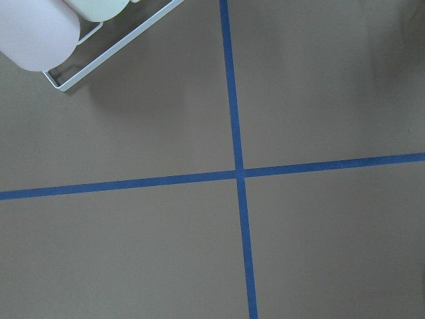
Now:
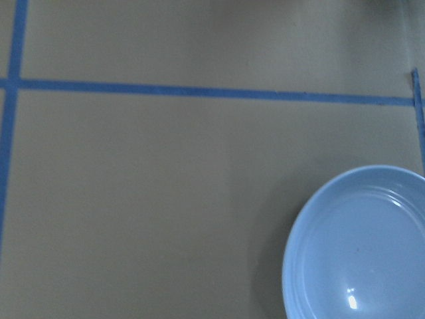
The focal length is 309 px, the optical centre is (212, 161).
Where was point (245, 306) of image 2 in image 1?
out of view
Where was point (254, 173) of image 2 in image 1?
out of view
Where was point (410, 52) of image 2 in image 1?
out of view
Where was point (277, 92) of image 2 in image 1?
out of view
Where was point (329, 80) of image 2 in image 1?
out of view
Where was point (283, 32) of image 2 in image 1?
out of view
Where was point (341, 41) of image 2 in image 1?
out of view
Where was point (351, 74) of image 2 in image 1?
out of view
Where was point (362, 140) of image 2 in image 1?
out of view
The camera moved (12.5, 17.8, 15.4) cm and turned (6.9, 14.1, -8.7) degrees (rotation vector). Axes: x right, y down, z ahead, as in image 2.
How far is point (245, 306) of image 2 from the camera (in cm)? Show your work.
In image 1: out of view, so can't triangulate
Depth by eye ≈ 26.2 cm
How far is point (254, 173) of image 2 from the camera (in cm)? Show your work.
In image 1: out of view, so can't triangulate
Depth by eye ≈ 28.0 cm
